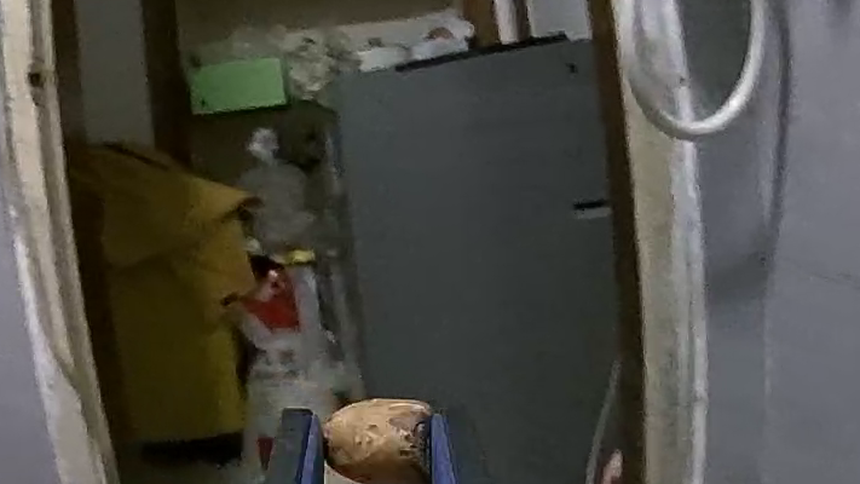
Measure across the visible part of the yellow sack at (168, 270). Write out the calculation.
Actual span: about 72.7 cm
Opposite edges: (154, 151), (190, 443)
Span in pixels = sqrt((190 - 154)^2 + (443 - 151)^2) = 294 px
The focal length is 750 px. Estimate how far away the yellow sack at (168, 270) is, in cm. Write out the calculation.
Distance from the camera = focal length * actual span / span in pixels = 750 * 72.7 / 294 = 185.5 cm
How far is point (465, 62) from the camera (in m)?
1.139
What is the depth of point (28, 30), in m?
0.756
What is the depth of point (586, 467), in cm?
121.1
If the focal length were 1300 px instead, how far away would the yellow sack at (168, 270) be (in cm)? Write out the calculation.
Distance from the camera = focal length * actual span / span in pixels = 1300 * 72.7 / 294 = 321.5 cm
